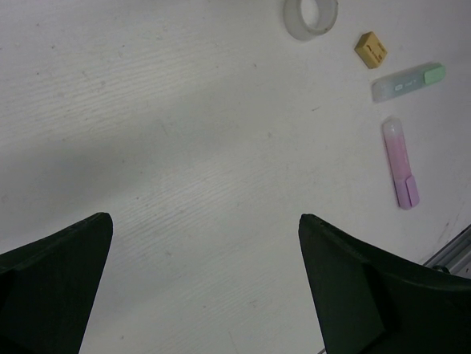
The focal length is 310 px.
Is there more horizontal room between the green-capped highlighter at x=408, y=82 and the right edge of the photo than between it and the left edge? no
If the photo is rotated 90 degrees clockwise, which ends up farther left: the green-capped highlighter at x=408, y=82 or the pink highlighter at x=400, y=164? the pink highlighter
If the photo were flipped horizontally, which side would the pink highlighter at x=400, y=164 be on, right or left? left
Sweeping your gaze down the frame from its upper edge, which would you notice first, the green-capped highlighter at x=408, y=82 or the pink highlighter at x=400, y=164? the green-capped highlighter
To move the small tan block at x=371, y=50 toward the middle of the image, do I slide it left or right? left
